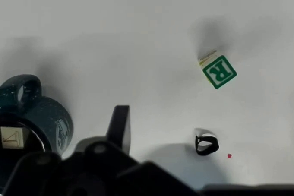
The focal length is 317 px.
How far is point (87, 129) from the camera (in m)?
0.46
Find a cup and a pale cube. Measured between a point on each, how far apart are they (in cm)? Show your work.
Cup: at (49, 117), depth ~ 39.8 cm
Pale cube: at (13, 137), depth ~ 41.4 cm
Gap across the image ~ 6.0 cm
Depth gap = 41.4 - 39.8 = 1.6 cm
Distance = sqrt(gap across the image**2 + depth gap**2) = sqrt(6.0**2 + 1.6**2) = 6.2 cm
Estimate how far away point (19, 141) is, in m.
0.42
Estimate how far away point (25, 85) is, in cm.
39.4
